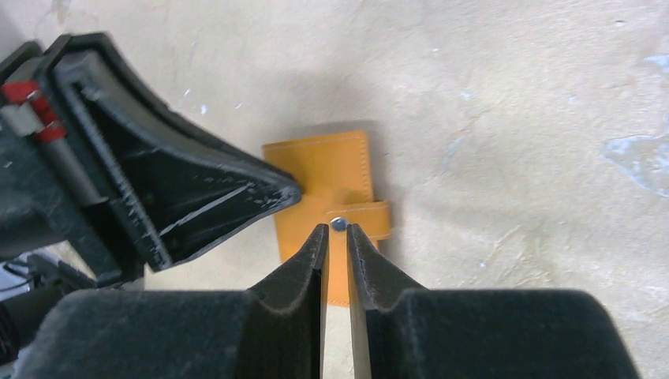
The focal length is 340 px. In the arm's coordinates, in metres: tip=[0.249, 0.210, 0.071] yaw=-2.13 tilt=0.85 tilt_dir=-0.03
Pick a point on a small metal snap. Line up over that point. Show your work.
Small metal snap: pixel (338, 223)
Going straight down, the gripper lands at: (381, 208)
Gap right in the picture ≈ -0.025 m
Gap up in the picture ≈ -0.011 m
Picture right, in the arm's axes = (cos(yaw), sin(yaw)) = (cos(-2.13), sin(-2.13)) = (-0.531, -0.848)
Picture up, in the arm's axes = (-sin(yaw), cos(yaw)) = (0.848, -0.531)
Move = gap right × picture right + gap up × picture up = -0.025 × (-0.531, -0.848) + (-0.011) × (0.848, -0.531) = (0.004, 0.027) m
Target = tip + move = (0.249, 0.210) + (0.004, 0.027) = (0.253, 0.237) m
Distance to move = √(0.004² + 0.027²) = 0.027 m
Already lined up (within 0.02 m)? 0.027 ≥ 0.02, so no
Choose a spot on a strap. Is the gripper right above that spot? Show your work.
Strap: pixel (372, 220)
Going straight down, the gripper lands at: (381, 208)
Gap right in the picture ≈ -0.004 m
Gap up in the picture ≈ -0.007 m
Picture right, in the arm's axes = (cos(yaw), sin(yaw)) = (cos(-2.13), sin(-2.13)) = (-0.531, -0.848)
Picture up, in the arm's axes = (-sin(yaw), cos(yaw)) = (0.848, -0.531)
Move = gap right × picture right + gap up × picture up = -0.004 × (-0.531, -0.848) + (-0.007) × (0.848, -0.531) = (-0.004, 0.007) m
Target = tip + move = (0.249, 0.210) + (-0.004, 0.007) = (0.245, 0.217) m
Distance to move = √((-0.004)² + 0.007²) = 0.008 m
Lined up (within 0.02 m)? 0.008 < 0.02, so yes
